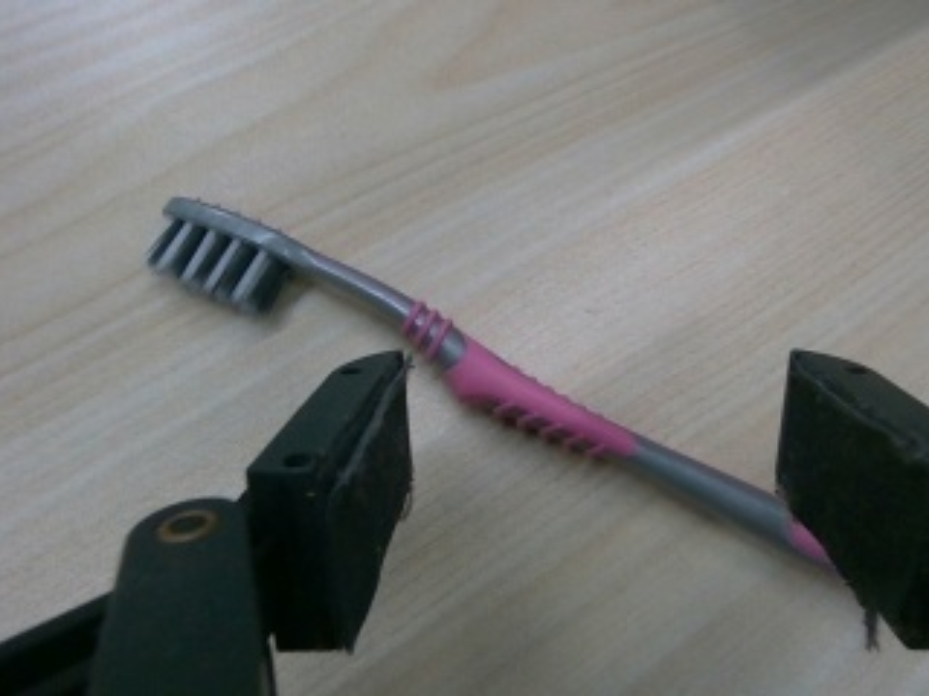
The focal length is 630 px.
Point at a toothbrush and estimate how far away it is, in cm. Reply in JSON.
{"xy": [219, 250], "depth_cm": 12.9}
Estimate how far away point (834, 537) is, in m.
0.08
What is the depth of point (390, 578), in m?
0.12
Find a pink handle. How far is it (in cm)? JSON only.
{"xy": [489, 384], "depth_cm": 12.4}
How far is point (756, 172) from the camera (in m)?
0.15
